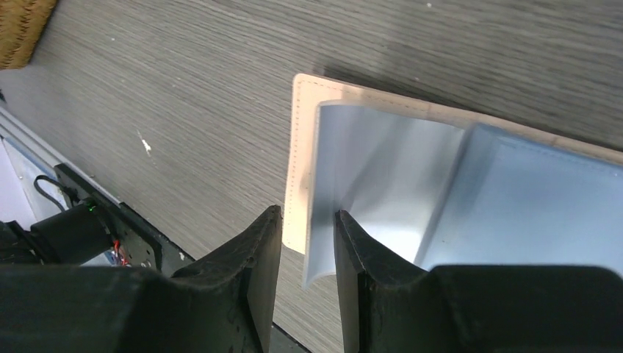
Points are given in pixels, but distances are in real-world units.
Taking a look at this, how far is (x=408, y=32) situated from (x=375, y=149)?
4.6 centimetres

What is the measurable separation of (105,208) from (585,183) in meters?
0.411

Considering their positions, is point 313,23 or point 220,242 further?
point 220,242

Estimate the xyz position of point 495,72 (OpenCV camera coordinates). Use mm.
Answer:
(64, -37, 111)

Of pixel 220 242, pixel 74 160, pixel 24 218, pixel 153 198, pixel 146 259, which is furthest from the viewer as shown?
pixel 24 218

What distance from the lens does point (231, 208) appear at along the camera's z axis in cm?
23.5

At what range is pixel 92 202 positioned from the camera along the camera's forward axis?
359mm

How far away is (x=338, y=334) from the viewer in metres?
0.227

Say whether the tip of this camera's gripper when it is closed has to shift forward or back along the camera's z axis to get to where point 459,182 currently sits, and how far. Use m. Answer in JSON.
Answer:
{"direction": "back", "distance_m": 0.026}

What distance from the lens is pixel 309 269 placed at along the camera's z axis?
16.2cm

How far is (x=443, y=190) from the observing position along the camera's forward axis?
129mm

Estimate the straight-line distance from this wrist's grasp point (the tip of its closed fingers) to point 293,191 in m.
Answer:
0.029

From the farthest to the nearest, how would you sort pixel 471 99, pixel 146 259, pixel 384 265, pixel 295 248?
pixel 146 259
pixel 295 248
pixel 471 99
pixel 384 265

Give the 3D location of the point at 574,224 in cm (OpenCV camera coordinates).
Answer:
(9.0, 1.6, 10.9)

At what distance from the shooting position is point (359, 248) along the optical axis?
0.091 m

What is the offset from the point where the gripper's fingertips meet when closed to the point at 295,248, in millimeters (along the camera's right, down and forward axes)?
(-8, 26, 44)

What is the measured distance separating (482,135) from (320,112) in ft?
0.196

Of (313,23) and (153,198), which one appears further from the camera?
(153,198)

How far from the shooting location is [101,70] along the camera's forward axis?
0.258 metres

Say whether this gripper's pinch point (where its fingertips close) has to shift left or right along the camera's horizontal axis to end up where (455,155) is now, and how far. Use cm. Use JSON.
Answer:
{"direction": "right", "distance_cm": 5.7}

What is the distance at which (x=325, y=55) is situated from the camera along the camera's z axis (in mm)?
144

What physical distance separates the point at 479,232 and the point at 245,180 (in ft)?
0.466

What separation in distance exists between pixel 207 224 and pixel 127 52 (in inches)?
5.61

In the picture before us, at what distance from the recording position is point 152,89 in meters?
0.229

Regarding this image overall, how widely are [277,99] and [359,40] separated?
0.055 metres

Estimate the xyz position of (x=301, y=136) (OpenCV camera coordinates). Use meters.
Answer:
(-0.006, -0.020, 0.157)
